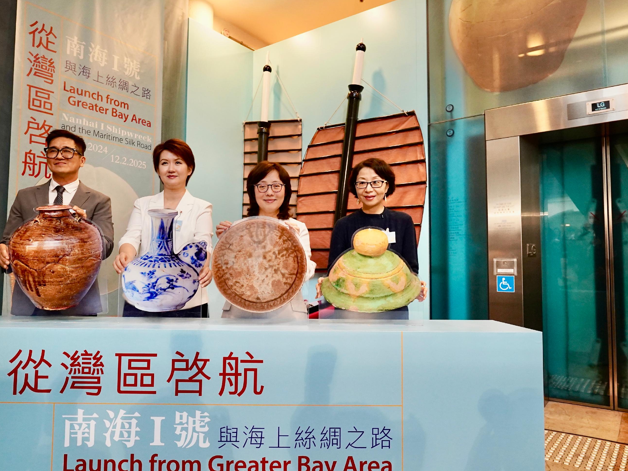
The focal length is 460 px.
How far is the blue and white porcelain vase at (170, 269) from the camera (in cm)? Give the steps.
Endpoints: (164, 208), (164, 315)
Real size ≈ 35.9 cm
Size in the image = 315 - 208 = 107 px
Distance from the camera = focal length · real size / size in the image = 460 · 35.9 / 107 = 154.3 cm
